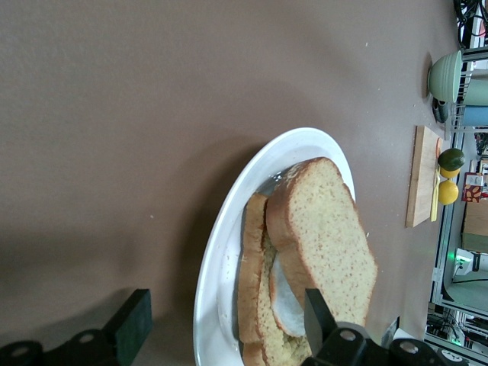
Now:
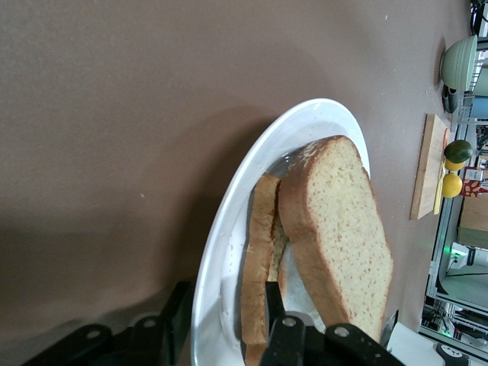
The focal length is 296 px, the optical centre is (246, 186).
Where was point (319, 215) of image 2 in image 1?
[301, 228]
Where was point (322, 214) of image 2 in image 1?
[304, 227]
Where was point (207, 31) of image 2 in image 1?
[202, 79]
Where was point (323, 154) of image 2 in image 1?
[304, 175]
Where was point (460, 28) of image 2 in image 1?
[446, 43]
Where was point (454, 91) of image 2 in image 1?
[443, 102]
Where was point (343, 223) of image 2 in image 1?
[324, 234]
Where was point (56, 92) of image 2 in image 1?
[86, 140]
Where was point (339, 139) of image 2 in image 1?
[320, 161]
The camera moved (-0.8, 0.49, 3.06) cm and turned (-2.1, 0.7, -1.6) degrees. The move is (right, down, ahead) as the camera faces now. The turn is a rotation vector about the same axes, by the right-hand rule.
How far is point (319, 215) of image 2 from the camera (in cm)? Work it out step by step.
In image 1: (301, 228)
Lens distortion: small
Corrected for the turn = (301, 228) rotated by (2.1, -0.7, 1.6) degrees = (296, 218)
Shift in x = 296 - 319 = -23 px
Pixels from centre = 296 - 246 = 50 px
Depth = (focal length · move right - pixels from centre · move ahead) / shift = (296 · (-0.8) - 50 · 3.06) / (-23) = (-236.8 - 153) / (-23) = -389.8 / (-23) = 16.9 cm
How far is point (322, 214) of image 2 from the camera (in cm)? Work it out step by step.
In image 1: (304, 227)
Lens distortion: small
Corrected for the turn = (304, 227) rotated by (2.1, -0.7, 1.6) degrees = (299, 217)
Shift in x = 299 - 322 = -23 px
Pixels from centre = 299 - 246 = 53 px
Depth = (focal length · move right - pixels from centre · move ahead) / shift = (296 · (-0.8) - 53 · 3.06) / (-23) = (-236.8 - 162.18) / (-23) = -398.98 / (-23) = 17.3 cm
